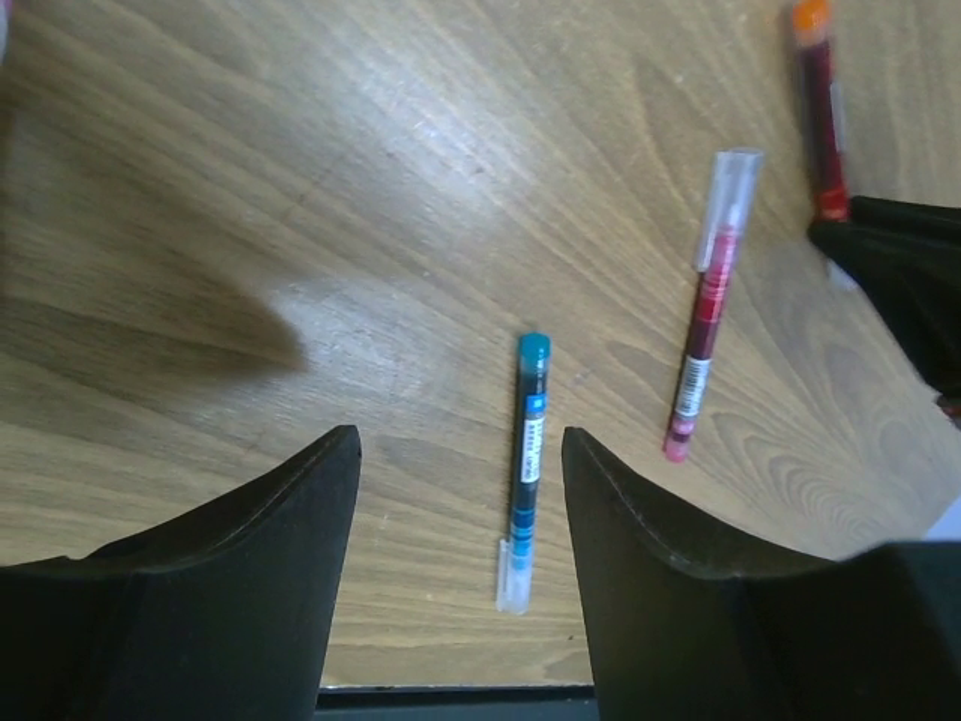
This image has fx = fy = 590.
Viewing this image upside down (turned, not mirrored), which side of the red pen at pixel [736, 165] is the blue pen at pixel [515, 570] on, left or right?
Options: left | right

right

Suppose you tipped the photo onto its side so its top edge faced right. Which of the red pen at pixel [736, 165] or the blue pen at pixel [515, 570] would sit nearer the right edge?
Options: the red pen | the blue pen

the red pen

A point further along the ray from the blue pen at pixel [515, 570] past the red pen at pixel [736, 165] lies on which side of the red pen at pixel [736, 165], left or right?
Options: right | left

right

